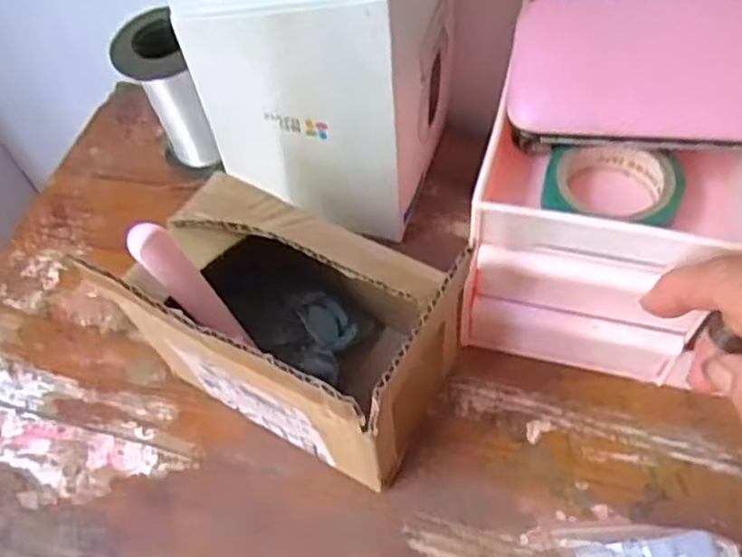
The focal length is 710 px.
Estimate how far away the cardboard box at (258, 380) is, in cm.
32.2
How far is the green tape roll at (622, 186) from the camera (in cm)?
28.9
